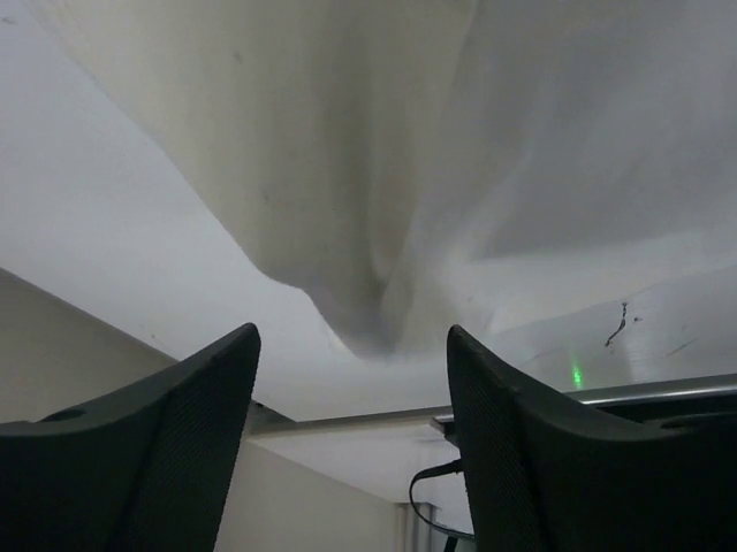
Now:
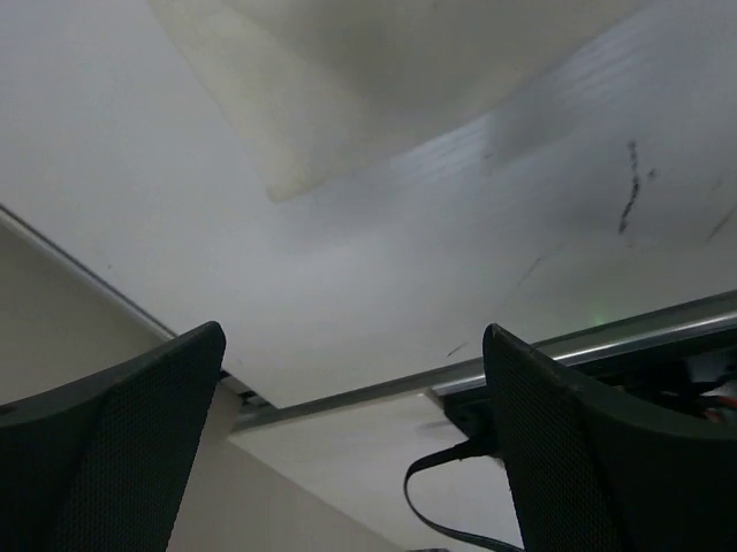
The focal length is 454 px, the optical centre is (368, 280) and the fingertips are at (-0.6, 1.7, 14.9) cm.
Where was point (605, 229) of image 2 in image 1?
[594, 343]
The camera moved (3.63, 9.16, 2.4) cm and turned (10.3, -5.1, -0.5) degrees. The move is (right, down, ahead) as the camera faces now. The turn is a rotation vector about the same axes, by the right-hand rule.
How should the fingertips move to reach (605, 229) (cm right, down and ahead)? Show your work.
Same point in image 1: (594, 343)
Lens distortion: small
Corrected for the turn = (594, 343) rotated by (-10.3, 5.1, 0.5) degrees = (658, 437)
Disparity in y = 437 - 229 = 208 px
Pixels from centre = 437 - 280 = 157 px
Depth = (focal length * move down - pixels from centre * move ahead) / disparity = (454 * 9.16 - 157 * 2.4) / 208 = (4158.64 - 376.8) / 208 = 3781.84 / 208 = 18.2 cm
Right of the camera = (x - centre x) * depth / focal length = (605 - 368) * 18.2 / 454 = 9.5 cm
Down from the camera = (y - centre y) * depth / focal length = (229 - 280) * 18.2 / 454 = -2.0 cm
From the fingertips = (right, down, depth) - fingertips = (9.5, -2.0, 18.2) - (-0.6, 1.7, 14.9) = (10.1, -3.7, 3.3) cm
Between the fingers? no
